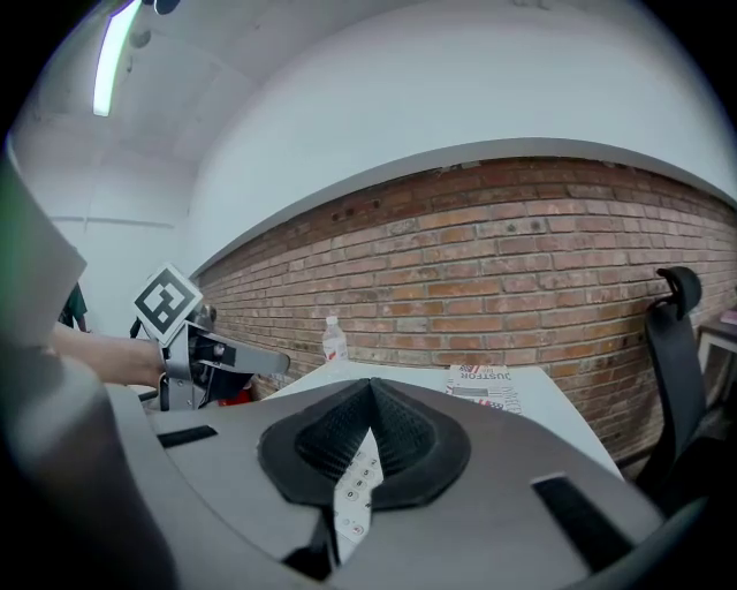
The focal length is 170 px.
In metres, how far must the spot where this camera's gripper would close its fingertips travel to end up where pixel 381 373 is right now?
0.535

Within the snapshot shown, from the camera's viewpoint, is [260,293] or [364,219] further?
[260,293]

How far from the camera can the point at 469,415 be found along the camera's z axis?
0.062 metres

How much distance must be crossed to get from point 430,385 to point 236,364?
0.497 m

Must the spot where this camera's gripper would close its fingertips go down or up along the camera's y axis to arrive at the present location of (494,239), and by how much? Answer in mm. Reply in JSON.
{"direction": "up", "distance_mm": 227}

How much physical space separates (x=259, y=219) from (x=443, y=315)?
3.060 ft

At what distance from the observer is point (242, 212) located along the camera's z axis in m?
0.829

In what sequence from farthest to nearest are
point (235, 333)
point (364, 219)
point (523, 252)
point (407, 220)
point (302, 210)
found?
1. point (235, 333)
2. point (302, 210)
3. point (364, 219)
4. point (407, 220)
5. point (523, 252)

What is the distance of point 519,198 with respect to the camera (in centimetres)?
41.8

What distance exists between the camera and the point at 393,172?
0.509m

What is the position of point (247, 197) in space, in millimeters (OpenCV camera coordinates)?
(-708, -555, 806)

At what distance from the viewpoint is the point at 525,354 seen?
0.437 meters

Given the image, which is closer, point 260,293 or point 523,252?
point 523,252

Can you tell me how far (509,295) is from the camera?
1.508ft

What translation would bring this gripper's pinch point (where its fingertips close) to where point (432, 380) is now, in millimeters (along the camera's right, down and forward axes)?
(203, 220, 390)

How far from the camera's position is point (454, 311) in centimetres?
53.8

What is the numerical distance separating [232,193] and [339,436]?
1.463 meters

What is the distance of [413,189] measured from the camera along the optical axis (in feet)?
1.861

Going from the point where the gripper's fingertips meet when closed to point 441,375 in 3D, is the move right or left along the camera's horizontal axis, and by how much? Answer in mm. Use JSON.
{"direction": "right", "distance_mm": 244}

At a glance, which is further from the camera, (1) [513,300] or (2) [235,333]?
(2) [235,333]

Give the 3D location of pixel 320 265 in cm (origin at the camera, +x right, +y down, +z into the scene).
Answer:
(-22.3, -12.9, 76.8)

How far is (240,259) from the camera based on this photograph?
3.669 feet

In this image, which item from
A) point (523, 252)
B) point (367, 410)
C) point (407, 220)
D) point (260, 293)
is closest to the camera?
point (367, 410)

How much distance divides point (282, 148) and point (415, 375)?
1.165 metres

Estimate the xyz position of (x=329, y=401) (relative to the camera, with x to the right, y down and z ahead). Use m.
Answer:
(-0.020, 0.054, 0.078)

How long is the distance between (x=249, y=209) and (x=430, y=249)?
0.954 m

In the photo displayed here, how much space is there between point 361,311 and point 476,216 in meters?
0.539
